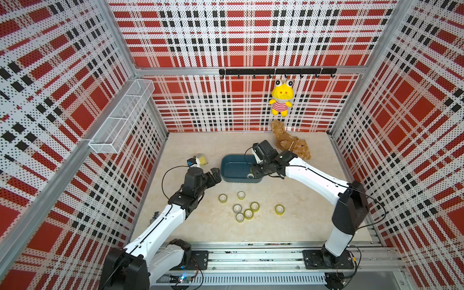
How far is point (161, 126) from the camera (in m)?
1.183
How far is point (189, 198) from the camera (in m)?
0.605
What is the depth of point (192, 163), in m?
0.737
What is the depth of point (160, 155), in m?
1.187
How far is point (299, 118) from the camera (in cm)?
121.2
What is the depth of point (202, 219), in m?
0.868
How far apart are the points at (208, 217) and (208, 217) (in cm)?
0.2
